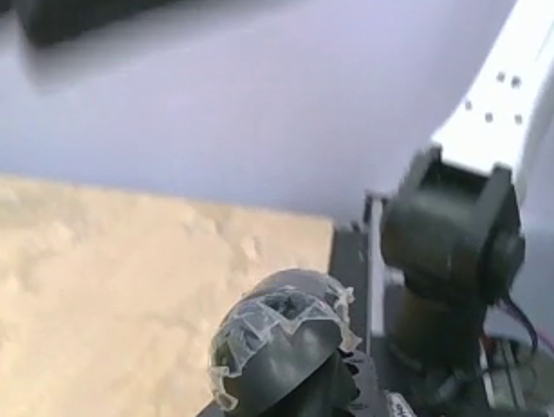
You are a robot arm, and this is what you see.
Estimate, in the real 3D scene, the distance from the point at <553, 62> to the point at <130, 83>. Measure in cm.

45cm.

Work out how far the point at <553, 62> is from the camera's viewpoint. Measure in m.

0.44m.

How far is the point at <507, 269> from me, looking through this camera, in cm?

41cm.

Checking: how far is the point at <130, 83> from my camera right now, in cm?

75cm.

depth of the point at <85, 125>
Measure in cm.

78cm.

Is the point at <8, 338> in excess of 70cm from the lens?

No.

